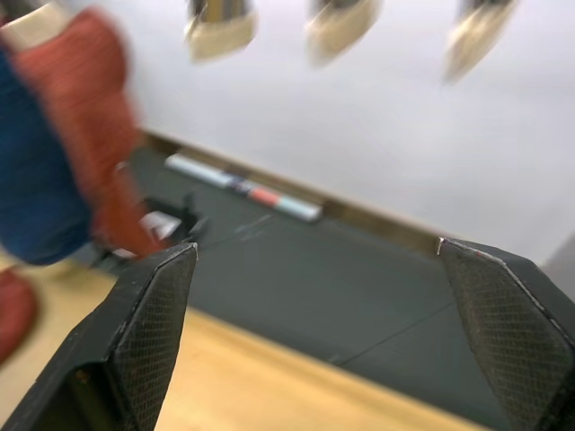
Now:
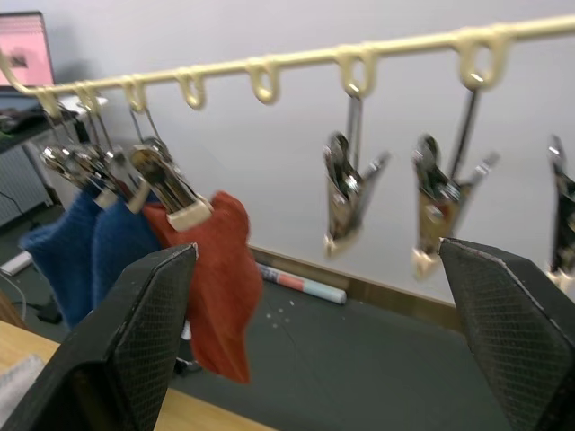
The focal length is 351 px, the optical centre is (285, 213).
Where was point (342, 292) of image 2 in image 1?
[319, 208]
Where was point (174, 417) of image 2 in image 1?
[85, 296]
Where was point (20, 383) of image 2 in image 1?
out of view
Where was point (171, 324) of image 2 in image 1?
on the gripper
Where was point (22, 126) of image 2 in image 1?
out of view
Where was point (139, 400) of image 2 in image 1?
on the gripper
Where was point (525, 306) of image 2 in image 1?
on the gripper
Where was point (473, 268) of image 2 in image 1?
on the gripper
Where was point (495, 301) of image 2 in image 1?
on the gripper
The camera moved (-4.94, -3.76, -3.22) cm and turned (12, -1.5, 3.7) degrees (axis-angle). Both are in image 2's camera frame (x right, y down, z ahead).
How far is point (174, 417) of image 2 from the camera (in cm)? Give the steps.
Match in image 1: (85, 296)
Lens distortion: small
With the camera's turn undone = (85, 296) rotated by (-12, 1.5, -3.7) degrees = (90, 391)
Parallax in x = 90 - 174 = -84 px
Pixels from centre = 90 - 285 = -195 px
Depth = (focal length · move right - pixels from centre · move ahead) / parallax = (351 · (-4.94) - (-195) · (-3.22)) / (-84) = (-1733.94 - 627.9) / (-84) = -2361.84 / (-84) = 28.1 cm
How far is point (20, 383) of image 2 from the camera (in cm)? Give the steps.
Match in image 1: out of view, so can't triangulate
Depth by eye ≈ 29.1 cm
